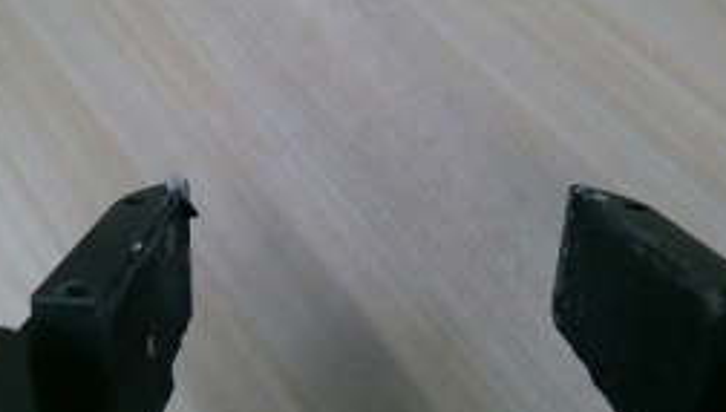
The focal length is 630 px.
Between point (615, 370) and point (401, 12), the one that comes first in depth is point (615, 370).
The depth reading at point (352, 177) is 150 mm.
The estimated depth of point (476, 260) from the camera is 147 mm.
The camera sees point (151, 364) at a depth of 78 mm.
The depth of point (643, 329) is 81 mm.
